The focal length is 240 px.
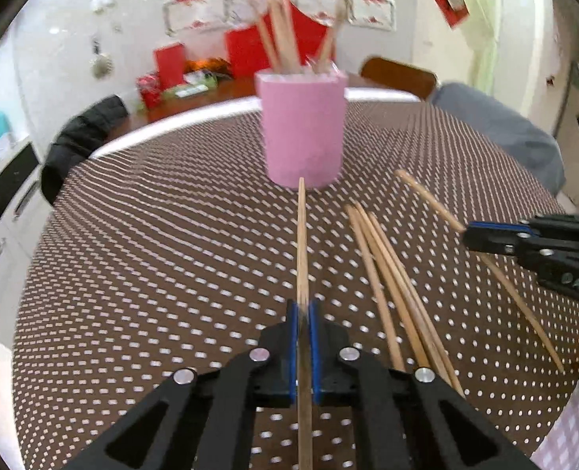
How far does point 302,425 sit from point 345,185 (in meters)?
0.218

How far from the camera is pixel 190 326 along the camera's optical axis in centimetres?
15.0

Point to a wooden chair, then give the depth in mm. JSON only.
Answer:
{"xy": [397, 76], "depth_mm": 740}

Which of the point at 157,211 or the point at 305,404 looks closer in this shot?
the point at 305,404

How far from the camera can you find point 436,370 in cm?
11.3

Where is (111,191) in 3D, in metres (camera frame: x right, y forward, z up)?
(-0.253, 0.274, 0.064)

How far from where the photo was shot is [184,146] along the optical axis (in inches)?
13.40

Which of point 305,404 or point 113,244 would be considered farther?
point 113,244

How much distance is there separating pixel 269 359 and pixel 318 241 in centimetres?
13.0

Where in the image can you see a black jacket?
(80, 135)

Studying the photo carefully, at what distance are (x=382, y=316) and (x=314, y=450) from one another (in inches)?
3.79

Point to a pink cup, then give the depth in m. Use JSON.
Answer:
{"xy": [303, 129], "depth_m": 0.191}

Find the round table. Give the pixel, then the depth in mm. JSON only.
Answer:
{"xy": [140, 238], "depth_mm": 209}

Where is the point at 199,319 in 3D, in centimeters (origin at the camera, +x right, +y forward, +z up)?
(-6.3, 15.4, -5.8)

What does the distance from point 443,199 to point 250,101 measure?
435 mm

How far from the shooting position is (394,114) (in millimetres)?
408

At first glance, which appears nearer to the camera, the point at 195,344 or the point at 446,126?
the point at 195,344

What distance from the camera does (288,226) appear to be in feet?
0.686

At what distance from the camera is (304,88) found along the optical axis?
164 mm

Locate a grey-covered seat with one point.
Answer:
(496, 131)

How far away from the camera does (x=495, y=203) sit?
22.6 cm

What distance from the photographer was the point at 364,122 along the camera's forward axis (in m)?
0.370
